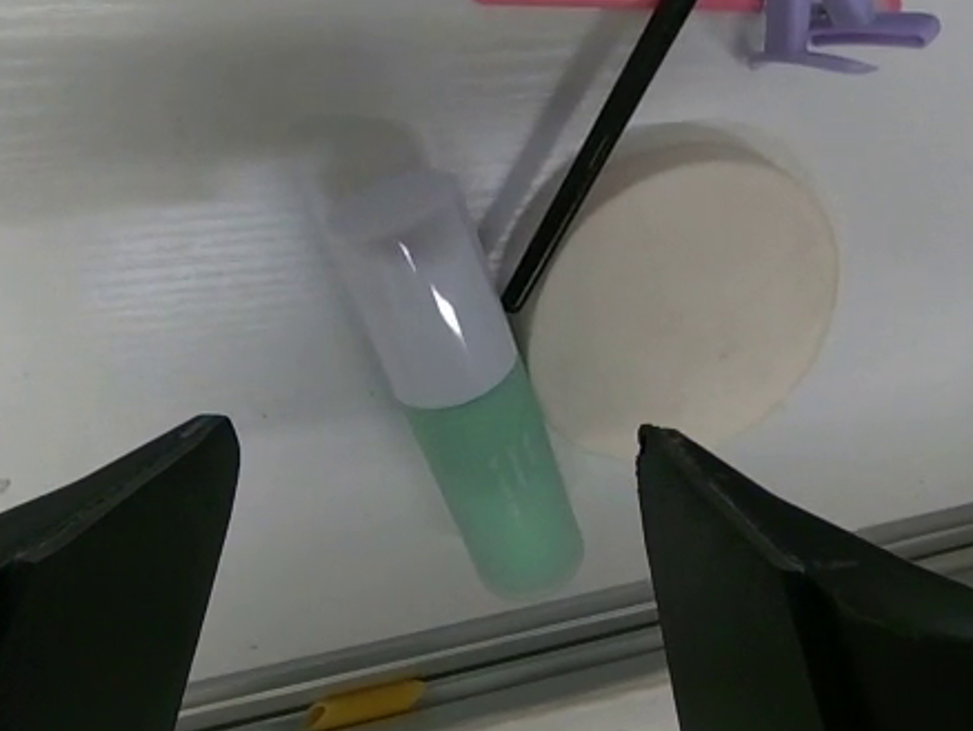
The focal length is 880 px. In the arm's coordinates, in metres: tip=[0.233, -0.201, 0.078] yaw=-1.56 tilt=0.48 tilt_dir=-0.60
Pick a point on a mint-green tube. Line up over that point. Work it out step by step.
Mint-green tube: pixel (489, 452)
Spot straight below the gripper: (380, 327)
Gap right in the picture ≈ 0.025 m
Gap up in the picture ≈ -0.034 m
Picture right, in the arm's axes = (cos(yaw), sin(yaw)) = (cos(-1.56), sin(-1.56)) = (0.011, -1.000)
Picture up, in the arm's axes = (-sin(yaw), cos(yaw)) = (1.000, 0.011)
Move = gap right * picture right + gap up * picture up = 0.025 * (0.011, -1.000) + (-0.034) * (1.000, 0.011) = (-0.034, -0.025) m
Target = tip + move = (0.233, -0.201) + (-0.034, -0.025) = (0.199, -0.226) m
Length of the move = sqrt((-0.034)^2 + (-0.025)^2) = 0.042 m
Lined up to begin with (within 0.02 m)? 0.042 >= 0.02, so no
